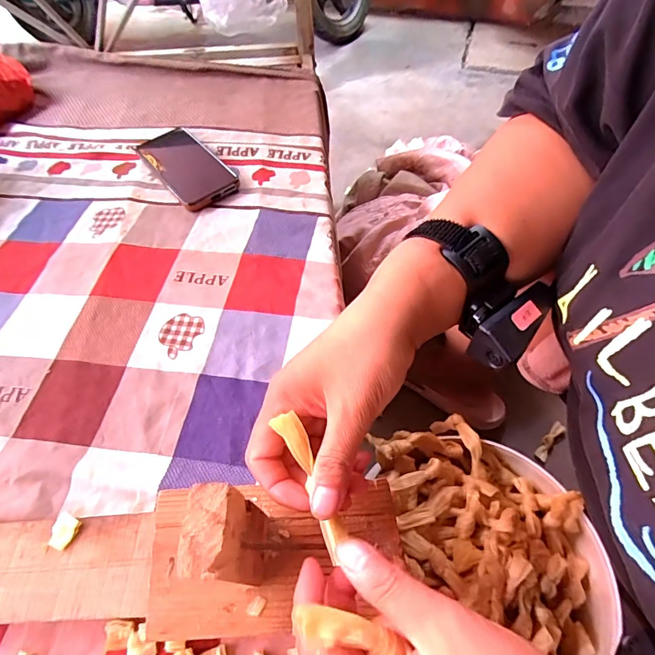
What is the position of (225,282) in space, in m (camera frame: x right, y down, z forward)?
(-0.110, -0.048, 0.443)

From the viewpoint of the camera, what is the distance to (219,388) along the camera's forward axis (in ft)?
1.22

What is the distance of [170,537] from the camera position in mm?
274

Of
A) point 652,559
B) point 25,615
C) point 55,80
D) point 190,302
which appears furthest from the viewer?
point 55,80

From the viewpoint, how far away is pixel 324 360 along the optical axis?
23.3 cm

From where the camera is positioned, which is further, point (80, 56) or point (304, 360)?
point (80, 56)

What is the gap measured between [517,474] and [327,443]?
1.111ft

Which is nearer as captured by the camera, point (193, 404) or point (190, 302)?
point (193, 404)

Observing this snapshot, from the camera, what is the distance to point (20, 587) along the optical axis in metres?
0.28

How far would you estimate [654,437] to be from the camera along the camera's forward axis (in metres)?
0.20

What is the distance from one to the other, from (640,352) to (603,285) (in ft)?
0.13

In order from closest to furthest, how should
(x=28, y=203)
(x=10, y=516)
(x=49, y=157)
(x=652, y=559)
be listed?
(x=652, y=559) → (x=10, y=516) → (x=28, y=203) → (x=49, y=157)

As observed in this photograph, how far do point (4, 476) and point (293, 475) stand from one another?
0.26 metres

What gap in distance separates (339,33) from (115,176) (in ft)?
4.41

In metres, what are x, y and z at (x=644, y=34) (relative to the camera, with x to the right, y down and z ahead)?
(0.155, -0.143, 0.199)

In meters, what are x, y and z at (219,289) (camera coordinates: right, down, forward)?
(-0.116, -0.041, 0.438)

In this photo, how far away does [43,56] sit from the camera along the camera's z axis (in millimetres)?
675

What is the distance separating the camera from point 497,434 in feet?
2.27

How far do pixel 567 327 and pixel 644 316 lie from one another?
5.2 cm

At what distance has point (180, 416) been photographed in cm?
35.8

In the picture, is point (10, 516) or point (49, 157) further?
point (49, 157)

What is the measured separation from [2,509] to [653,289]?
46.1cm

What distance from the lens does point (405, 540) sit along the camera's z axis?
38.5 cm
